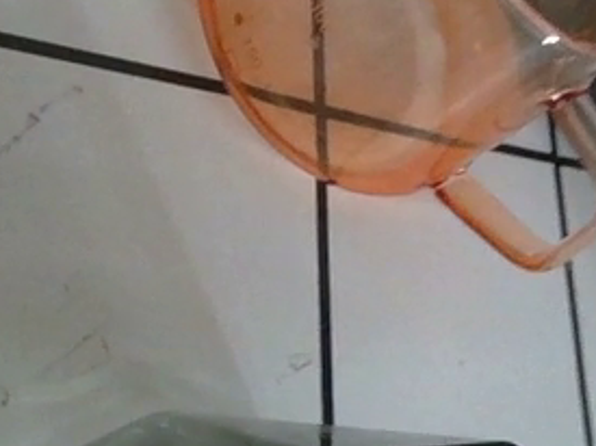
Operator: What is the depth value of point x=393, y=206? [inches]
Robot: 9.9 inches
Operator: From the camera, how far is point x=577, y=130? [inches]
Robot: 7.6 inches
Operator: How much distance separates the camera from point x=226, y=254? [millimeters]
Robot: 218 millimeters
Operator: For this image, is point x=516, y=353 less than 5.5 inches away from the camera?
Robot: no
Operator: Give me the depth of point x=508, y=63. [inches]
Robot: 7.4 inches
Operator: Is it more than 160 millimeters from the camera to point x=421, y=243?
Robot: yes
